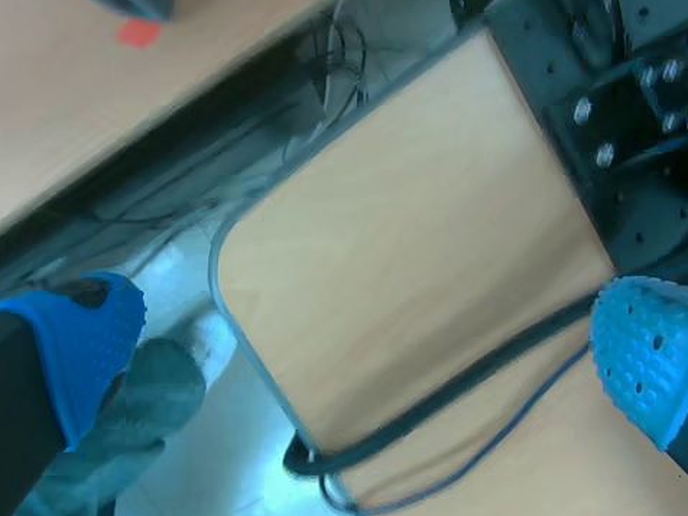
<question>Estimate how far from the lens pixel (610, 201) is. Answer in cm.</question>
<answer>37.1 centimeters.</answer>
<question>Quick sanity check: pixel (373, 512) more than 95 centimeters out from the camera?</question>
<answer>No.</answer>
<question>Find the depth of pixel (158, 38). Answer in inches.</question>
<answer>14.9 inches.</answer>
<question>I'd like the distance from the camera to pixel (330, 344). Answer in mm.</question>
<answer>395 millimeters.</answer>
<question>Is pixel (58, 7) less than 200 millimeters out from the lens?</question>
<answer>No.</answer>
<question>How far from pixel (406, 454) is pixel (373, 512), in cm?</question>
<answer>5.1 centimeters.</answer>
